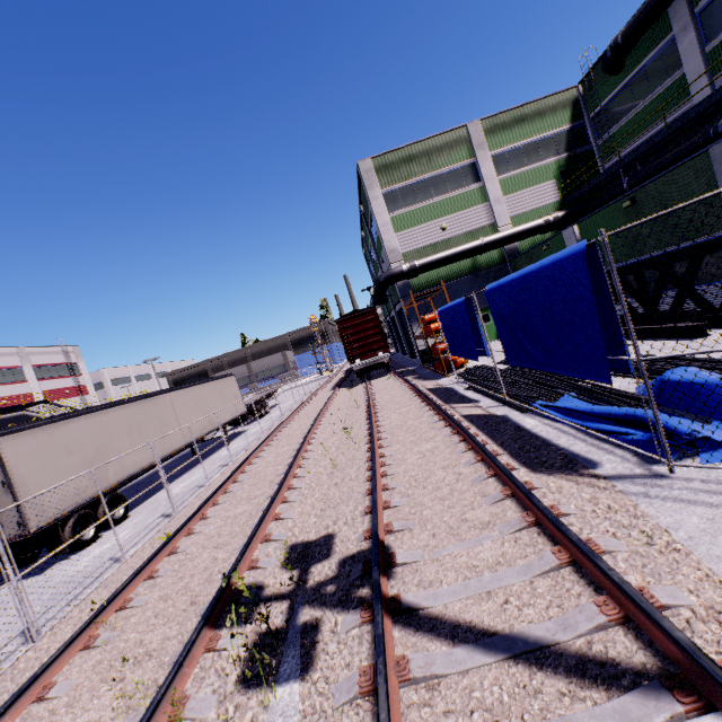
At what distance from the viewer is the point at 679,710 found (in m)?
2.19

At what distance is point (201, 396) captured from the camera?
1936cm

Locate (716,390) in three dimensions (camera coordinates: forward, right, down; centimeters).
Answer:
(542, 534, 45)

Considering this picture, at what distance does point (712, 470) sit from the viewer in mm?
4441

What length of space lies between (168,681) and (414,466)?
4906mm

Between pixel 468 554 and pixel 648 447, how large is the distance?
3210 millimetres

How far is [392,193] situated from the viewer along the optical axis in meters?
25.8

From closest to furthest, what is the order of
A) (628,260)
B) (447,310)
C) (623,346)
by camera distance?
1. (623,346)
2. (447,310)
3. (628,260)

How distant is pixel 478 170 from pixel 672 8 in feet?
36.6

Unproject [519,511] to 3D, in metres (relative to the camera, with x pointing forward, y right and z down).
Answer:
(4.71, 2.07, 1.96)

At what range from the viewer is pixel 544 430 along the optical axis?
7.35m

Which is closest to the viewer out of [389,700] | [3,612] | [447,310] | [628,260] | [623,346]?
[389,700]

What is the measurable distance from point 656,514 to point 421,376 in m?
16.2

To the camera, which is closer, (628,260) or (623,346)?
(623,346)

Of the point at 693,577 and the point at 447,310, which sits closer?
the point at 693,577

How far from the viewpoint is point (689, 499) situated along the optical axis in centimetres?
409

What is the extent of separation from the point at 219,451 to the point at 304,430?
7.34m

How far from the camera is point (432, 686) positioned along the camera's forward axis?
2887 millimetres

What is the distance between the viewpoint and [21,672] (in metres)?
4.78

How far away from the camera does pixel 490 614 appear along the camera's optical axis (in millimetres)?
3371

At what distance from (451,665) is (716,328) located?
1271 cm

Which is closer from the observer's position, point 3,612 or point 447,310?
point 3,612

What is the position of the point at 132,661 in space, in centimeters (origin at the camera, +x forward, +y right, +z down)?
(426, -270, 355)
